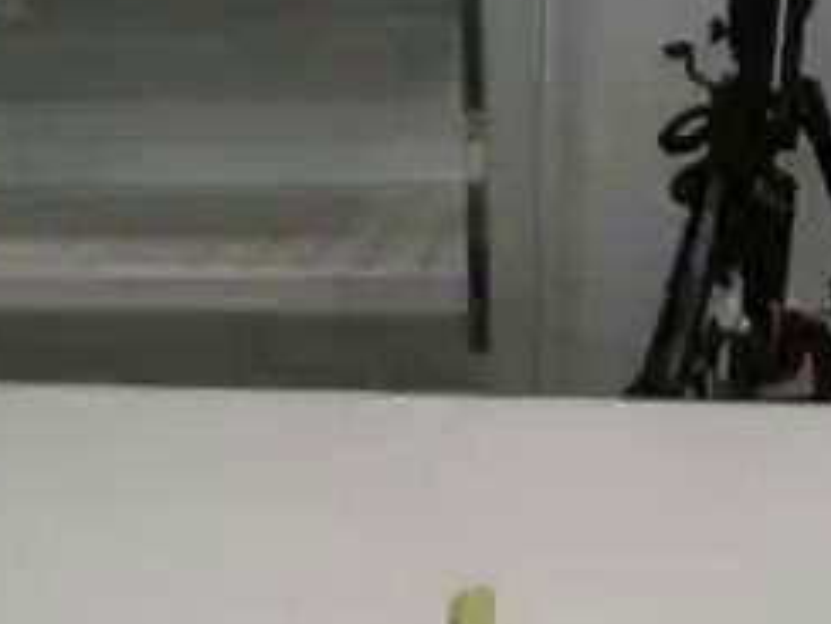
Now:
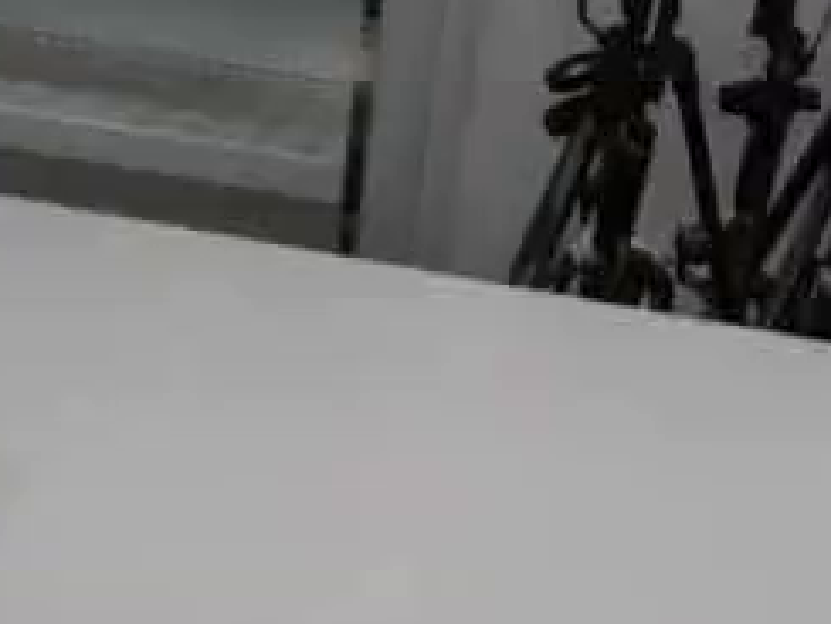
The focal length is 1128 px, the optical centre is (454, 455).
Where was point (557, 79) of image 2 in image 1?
[672, 140]
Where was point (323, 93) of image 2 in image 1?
[436, 197]
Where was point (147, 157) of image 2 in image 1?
[264, 298]
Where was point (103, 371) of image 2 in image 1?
[249, 594]
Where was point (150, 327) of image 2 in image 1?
[295, 525]
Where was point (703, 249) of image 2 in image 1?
out of view
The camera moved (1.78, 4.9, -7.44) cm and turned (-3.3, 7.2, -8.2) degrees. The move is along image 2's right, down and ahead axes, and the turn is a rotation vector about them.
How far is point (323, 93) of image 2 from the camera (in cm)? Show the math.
Match in image 1: (436, 197)
Lens distortion: small
With the camera's turn undone = (436, 197) rotated by (3.3, -7.2, 8.2) degrees = (335, 115)
Parallax in y = 115 - 93 = 22 px
Pixels from centre = 115 - 455 = -340 px
Depth = (focal length * move down - pixels from centre * move ahead) / parallax = (1128 * 4.9 - (-340) * (-7.44)) / 22 = (5527.2 - 2529.6) / 22 = 2997.6 / 22 = 136.3 cm
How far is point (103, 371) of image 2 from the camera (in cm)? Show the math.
Match in image 1: (249, 594)
Lens distortion: small
With the camera's turn undone = (249, 594) rotated by (3.3, -7.2, 8.2) degrees = (86, 490)
Parallax in y = 490 - 371 = 119 px
Pixels from centre = 490 - 455 = 35 px
Depth = (focal length * move down - pixels from centre * move ahead) / parallax = (1128 * 4.9 - 35 * (-7.44)) / 119 = (5527.2 - (-260.4)) / 119 = 5787.6 / 119 = 48.6 cm
